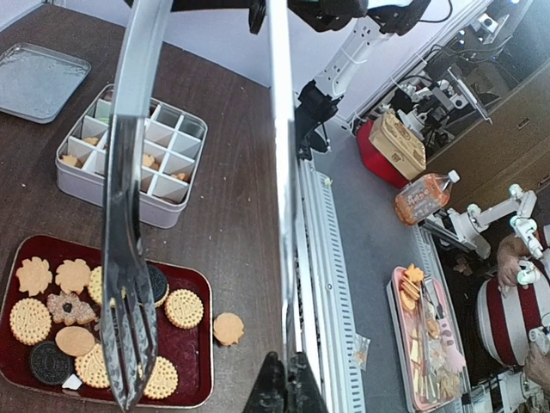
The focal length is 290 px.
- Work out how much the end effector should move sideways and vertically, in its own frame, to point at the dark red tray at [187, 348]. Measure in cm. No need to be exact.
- Move 11 cm left and 18 cm down.
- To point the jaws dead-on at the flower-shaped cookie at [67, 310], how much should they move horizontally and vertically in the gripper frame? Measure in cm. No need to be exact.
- It's 23 cm left and 10 cm down.
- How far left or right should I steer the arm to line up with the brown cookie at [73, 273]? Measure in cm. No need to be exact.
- Probably 23 cm left.
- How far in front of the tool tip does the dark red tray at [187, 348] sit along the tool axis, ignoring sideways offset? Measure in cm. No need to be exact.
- About 15 cm, forward only.
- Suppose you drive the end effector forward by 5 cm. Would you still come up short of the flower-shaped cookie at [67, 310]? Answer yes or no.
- Yes.
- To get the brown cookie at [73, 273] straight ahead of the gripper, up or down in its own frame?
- The gripper should go down.
